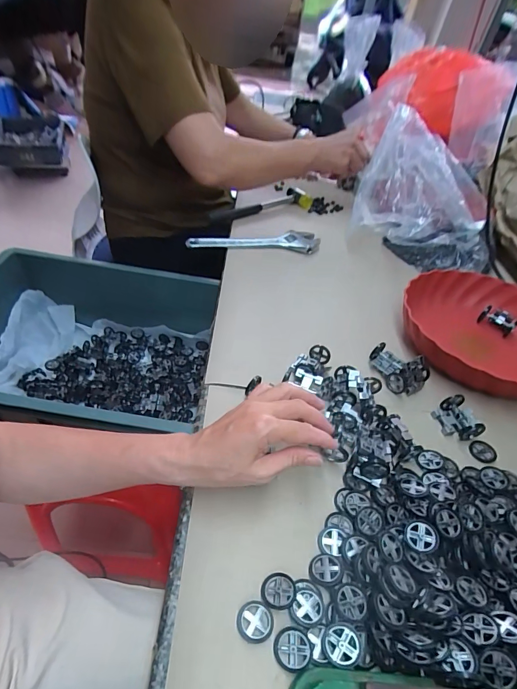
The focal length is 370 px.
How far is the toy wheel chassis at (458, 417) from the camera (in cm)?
42.8
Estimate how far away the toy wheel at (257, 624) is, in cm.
28.2
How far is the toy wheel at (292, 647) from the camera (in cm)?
27.1
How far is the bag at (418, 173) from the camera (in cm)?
63.6
